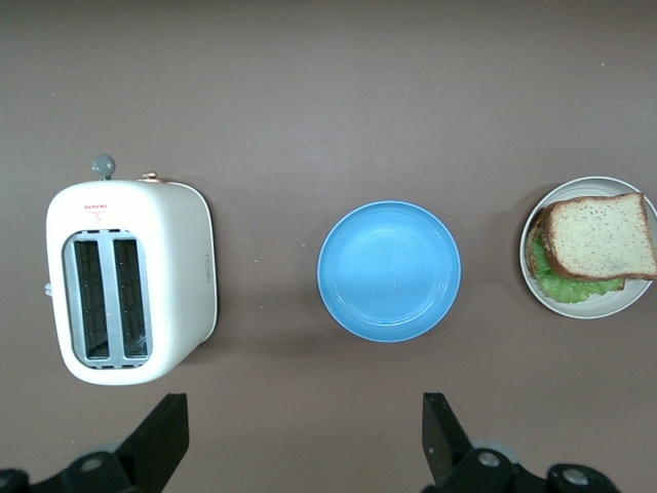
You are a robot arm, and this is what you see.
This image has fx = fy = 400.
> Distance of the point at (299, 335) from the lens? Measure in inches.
approximately 23.2 inches
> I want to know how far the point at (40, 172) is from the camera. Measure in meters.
approximately 0.566 meters
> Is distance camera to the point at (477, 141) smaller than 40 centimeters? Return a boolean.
false
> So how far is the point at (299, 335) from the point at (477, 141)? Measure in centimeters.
approximately 37.8 centimeters
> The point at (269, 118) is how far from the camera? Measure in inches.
approximately 21.8 inches
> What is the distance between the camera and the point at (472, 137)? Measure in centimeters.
approximately 55.5 centimeters
